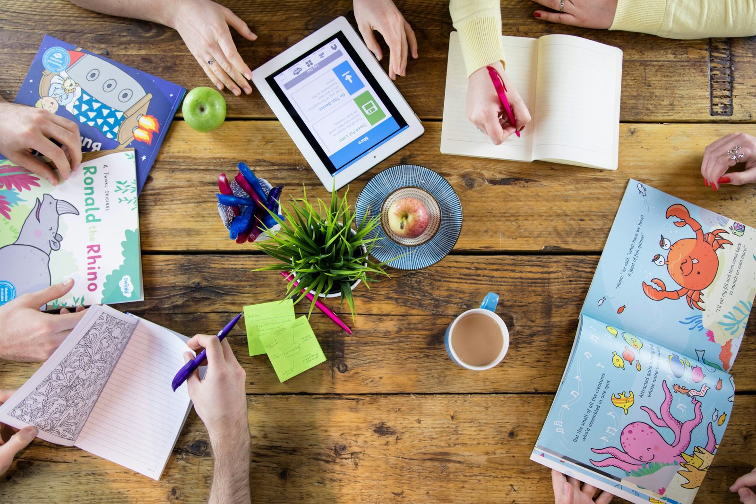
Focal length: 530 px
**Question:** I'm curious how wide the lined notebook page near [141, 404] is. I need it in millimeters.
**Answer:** around 138 millimeters

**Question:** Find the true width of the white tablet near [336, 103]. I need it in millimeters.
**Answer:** around 192 millimeters

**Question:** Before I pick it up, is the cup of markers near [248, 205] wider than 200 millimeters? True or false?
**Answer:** false

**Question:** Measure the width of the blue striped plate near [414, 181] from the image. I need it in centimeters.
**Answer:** around 17.4 centimeters

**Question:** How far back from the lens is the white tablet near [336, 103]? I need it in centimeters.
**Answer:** around 88.9 centimeters

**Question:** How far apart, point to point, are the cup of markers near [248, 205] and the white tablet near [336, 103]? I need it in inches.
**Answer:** around 10.3 inches

